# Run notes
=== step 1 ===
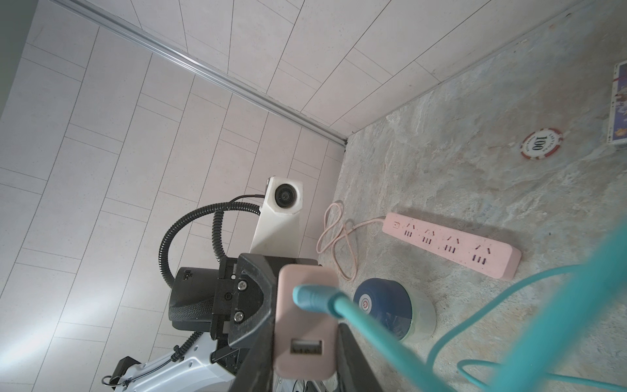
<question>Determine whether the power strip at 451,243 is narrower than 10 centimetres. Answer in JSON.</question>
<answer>{"result": true}</answer>
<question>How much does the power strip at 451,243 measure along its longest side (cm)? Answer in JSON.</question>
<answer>{"result_cm": 23.7}</answer>
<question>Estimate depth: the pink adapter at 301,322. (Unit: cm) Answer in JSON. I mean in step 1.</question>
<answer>{"result_cm": 8.5}</answer>
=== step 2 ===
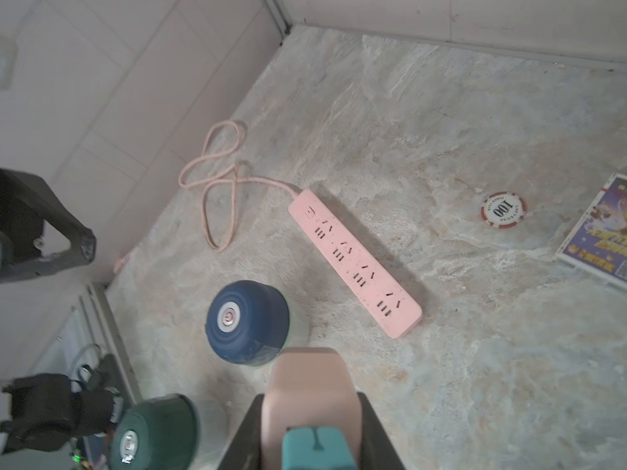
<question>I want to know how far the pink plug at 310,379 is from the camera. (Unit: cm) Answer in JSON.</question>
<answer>{"result_cm": 8.2}</answer>
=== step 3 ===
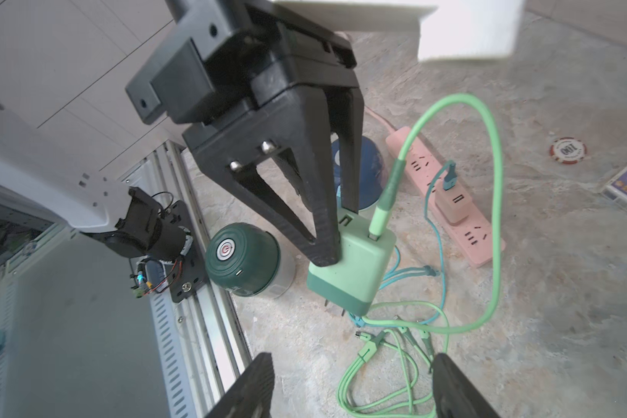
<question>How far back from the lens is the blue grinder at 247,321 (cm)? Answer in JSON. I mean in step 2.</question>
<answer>{"result_cm": 28.5}</answer>
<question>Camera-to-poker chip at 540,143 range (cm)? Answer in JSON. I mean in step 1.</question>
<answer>{"result_cm": 29.5}</answer>
